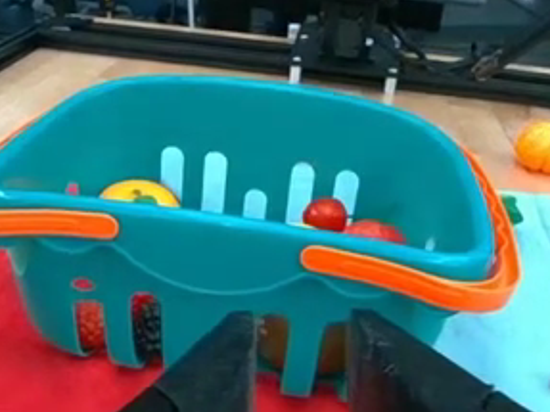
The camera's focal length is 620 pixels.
pixel (108, 69) distance from viewpoint:
70.1 centimeters
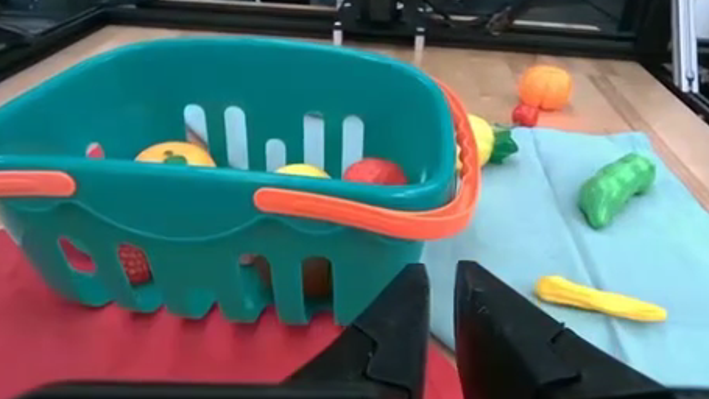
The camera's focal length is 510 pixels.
pixel (131, 156) distance from viewpoint:
34.0 centimeters
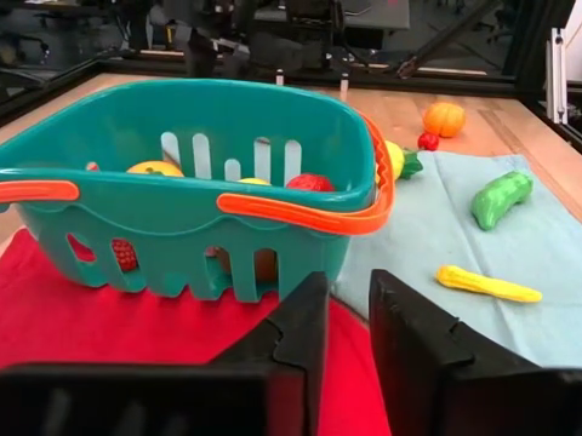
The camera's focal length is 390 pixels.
pixel (125, 90) distance from viewpoint:
31.7 centimeters
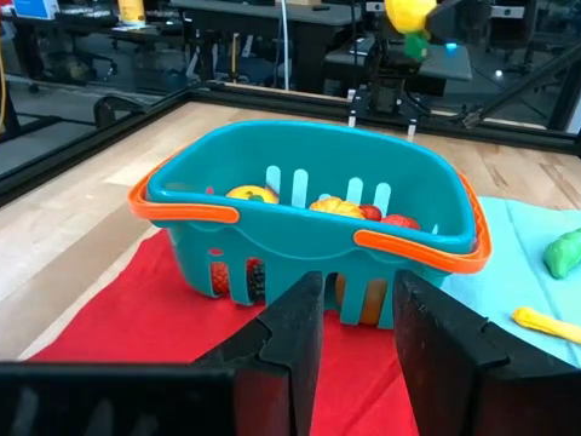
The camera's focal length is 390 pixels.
pixel (195, 314) distance from viewpoint:
28.9 centimeters
